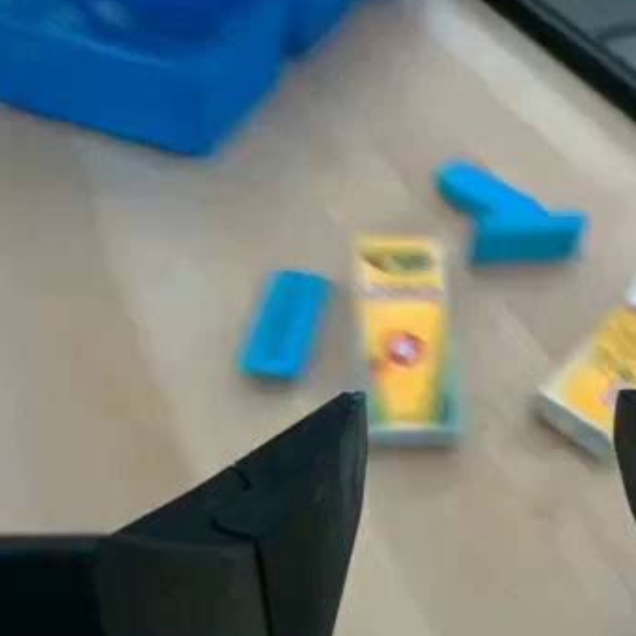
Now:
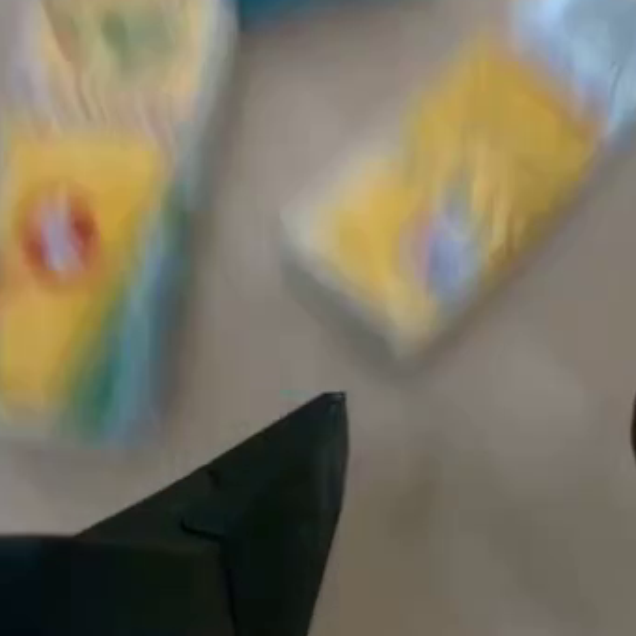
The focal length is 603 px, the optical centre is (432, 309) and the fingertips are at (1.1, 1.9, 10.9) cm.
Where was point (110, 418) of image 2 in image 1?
[450, 422]
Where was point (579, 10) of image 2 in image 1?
out of view
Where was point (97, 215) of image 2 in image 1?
[417, 334]
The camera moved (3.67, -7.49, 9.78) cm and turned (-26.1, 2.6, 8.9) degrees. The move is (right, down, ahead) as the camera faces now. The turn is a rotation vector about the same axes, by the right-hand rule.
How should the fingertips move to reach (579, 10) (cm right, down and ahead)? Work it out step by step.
In image 1: out of view, so can't triangulate
Depth: about 13.6 cm
Right of the camera = (x - centre x) * depth / focal length = (579 - 432) * 13.6 / 603 = 3.3 cm
Down from the camera = (y - centre y) * depth / focal length = (10 - 309) * 13.6 / 603 = -6.7 cm
From the fingertips = (right, down, depth) - fingertips = (3.3, -6.7, 13.6) - (1.1, 1.9, 10.9) = (2.2, -8.6, 2.7) cm
Would closing now pinch that exact spot? no
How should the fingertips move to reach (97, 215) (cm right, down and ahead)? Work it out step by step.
In image 1: (417, 334)
Lens distortion: small
Corrected for the turn = (417, 334) rotated by (26.1, -2.6, -8.9) degrees = (368, 50)
Parallax in x = 368 - 97 = 271 px
Pixels from centre = 368 - 432 = -64 px
Depth = (focal length * move right - pixels from centre * move ahead) / parallax = (603 * 3.67 - (-64) * 9.78) / 271 = (2213.01 - (-625.92)) / 271 = 2838.93 / 271 = 10.5 cm
Right of the camera = (x - centre x) * depth / focal length = (97 - 432) * 10.5 / 603 = -5.8 cm
Down from the camera = (y - centre y) * depth / focal length = (215 - 309) * 10.5 / 603 = -1.6 cm
From the fingertips = (right, down, depth) - fingertips = (-5.8, -1.6, 10.5) - (1.1, 1.9, 10.9) = (-6.9, -3.5, -0.4) cm
Would closing now pinch that exact spot? no
